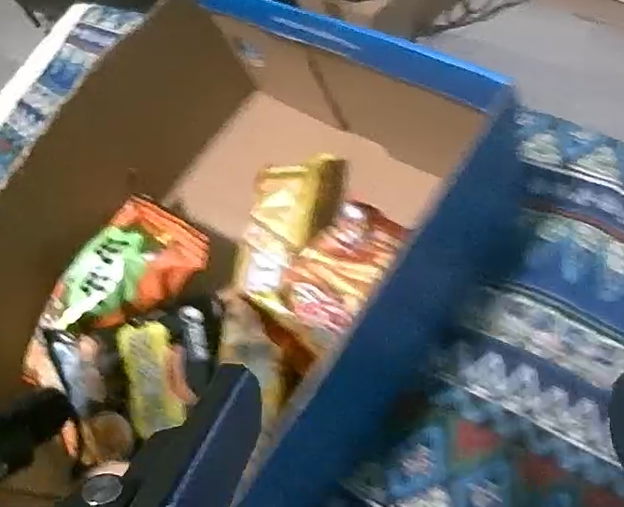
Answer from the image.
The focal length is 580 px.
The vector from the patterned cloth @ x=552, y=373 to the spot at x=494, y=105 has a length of 134 mm.
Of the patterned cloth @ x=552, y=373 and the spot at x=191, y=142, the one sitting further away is the spot at x=191, y=142.
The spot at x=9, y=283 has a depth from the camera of 329 mm.
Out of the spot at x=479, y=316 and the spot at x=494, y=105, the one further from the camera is the spot at x=479, y=316.
